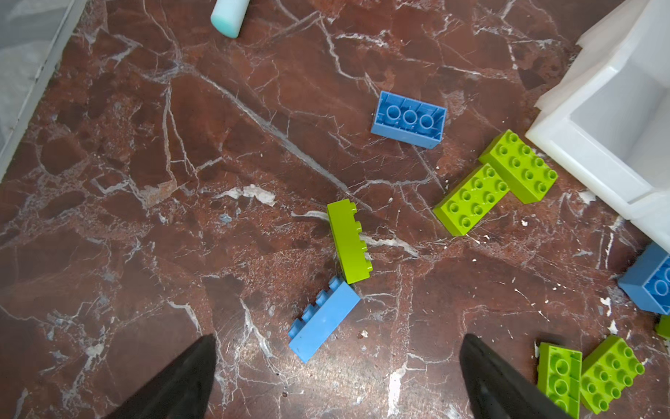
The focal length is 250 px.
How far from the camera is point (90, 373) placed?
0.211m

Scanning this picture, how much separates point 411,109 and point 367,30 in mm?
98

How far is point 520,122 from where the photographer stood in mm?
260

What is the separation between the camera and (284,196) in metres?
0.237

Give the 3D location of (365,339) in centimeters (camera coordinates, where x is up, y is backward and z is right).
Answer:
(-11.1, -22.6, 2.8)

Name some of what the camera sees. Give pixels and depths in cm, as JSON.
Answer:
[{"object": "side-lying blue brick", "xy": [323, 320], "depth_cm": 19.6}, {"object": "green brick", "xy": [348, 241], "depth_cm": 20.5}]

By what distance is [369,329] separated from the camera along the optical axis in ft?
0.747

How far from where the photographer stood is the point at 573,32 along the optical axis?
0.276 metres

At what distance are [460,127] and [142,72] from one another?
1.065 ft

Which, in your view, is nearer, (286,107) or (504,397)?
(504,397)

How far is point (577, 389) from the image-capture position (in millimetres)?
219

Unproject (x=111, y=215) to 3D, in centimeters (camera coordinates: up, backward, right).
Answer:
(-0.5, -22.7, -20.4)

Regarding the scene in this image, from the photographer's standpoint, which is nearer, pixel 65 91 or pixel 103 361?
pixel 103 361

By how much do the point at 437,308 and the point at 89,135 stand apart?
363 mm

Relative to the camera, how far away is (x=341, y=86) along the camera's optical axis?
25.4cm

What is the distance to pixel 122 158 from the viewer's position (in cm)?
23.3

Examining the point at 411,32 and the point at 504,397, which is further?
the point at 411,32

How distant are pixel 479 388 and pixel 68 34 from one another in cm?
41.3
